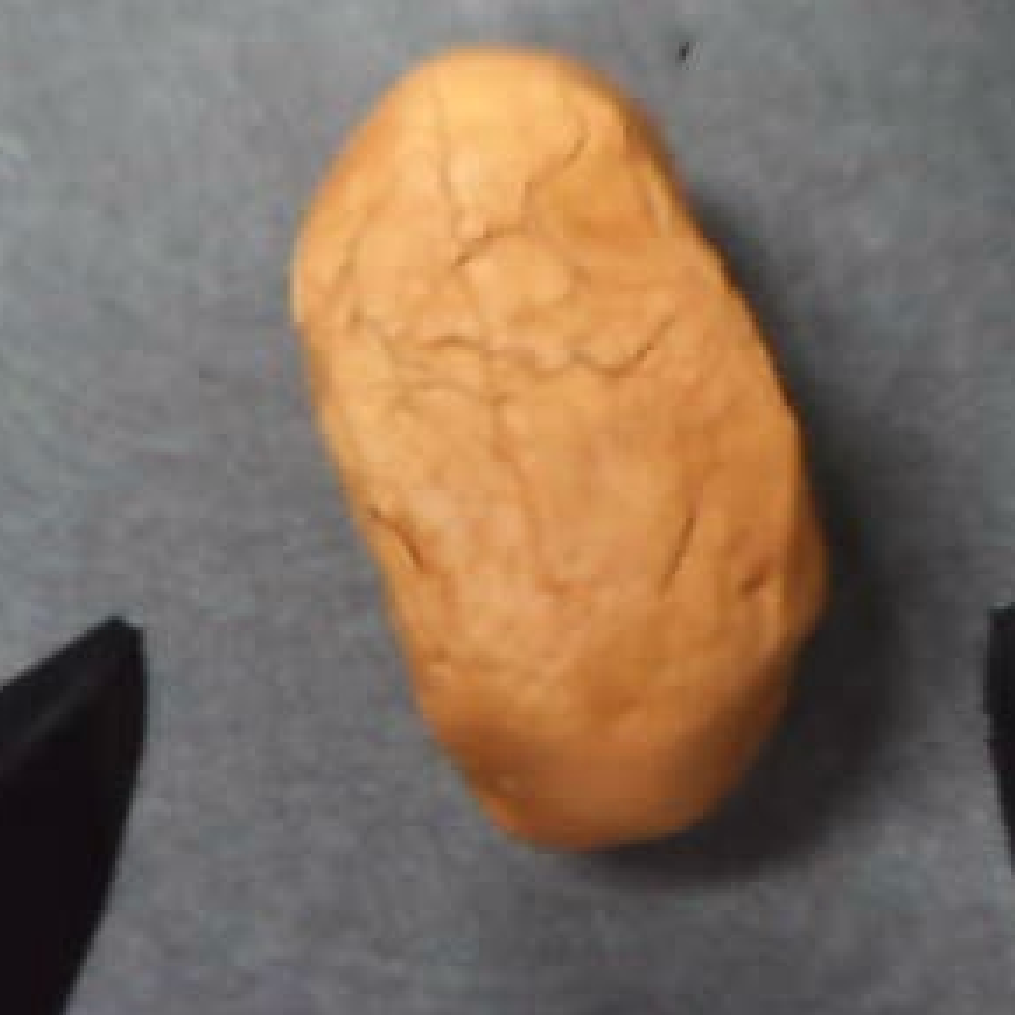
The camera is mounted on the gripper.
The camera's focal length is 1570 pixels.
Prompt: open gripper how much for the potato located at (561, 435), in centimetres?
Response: 4.6

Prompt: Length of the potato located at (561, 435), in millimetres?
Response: 86

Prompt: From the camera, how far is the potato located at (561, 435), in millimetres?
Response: 159

